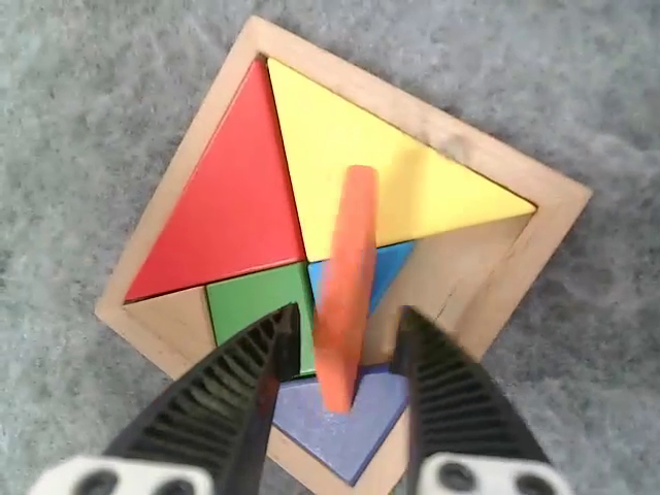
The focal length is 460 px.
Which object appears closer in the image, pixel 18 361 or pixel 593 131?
pixel 593 131

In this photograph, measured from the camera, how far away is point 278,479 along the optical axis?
0.161 m

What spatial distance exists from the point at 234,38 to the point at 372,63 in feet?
0.172

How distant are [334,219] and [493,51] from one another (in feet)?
0.230

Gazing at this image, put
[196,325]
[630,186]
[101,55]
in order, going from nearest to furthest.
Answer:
[630,186]
[196,325]
[101,55]

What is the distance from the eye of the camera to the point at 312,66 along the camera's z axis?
14.9 cm

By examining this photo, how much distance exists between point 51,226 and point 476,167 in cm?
16.7

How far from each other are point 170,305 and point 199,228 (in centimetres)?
2.9

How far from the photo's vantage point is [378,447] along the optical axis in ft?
0.465

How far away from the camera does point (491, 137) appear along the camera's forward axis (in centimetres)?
13.4

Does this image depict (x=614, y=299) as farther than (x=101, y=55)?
No

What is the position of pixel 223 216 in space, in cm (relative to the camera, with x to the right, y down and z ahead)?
(-3.9, -1.1, 15.6)

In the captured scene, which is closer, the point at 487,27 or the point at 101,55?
the point at 487,27

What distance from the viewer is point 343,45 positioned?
0.511ft

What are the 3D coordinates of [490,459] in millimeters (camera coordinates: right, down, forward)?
(25, 35, 77)

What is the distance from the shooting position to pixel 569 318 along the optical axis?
135mm

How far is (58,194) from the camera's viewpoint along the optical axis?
0.619 feet

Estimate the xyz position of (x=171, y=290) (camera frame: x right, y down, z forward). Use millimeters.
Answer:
(-58, 15, 161)

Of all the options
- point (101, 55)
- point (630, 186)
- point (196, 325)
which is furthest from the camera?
point (101, 55)

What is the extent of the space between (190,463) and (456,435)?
47 millimetres

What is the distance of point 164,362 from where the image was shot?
0.163 metres

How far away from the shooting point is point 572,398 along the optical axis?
13.5 centimetres

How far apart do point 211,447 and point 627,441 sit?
0.379 feet
